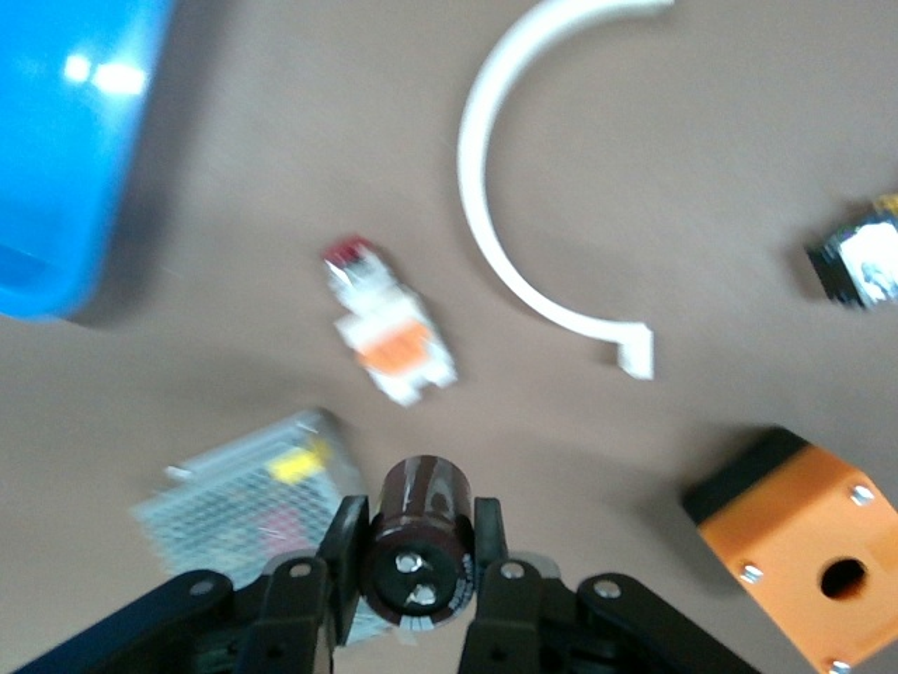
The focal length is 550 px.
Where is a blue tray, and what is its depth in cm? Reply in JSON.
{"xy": [79, 59], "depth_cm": 27.0}
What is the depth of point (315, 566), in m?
0.119
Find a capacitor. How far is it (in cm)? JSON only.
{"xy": [418, 560], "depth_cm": 13.4}
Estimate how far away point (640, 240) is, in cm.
27.8
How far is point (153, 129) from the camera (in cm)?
27.5
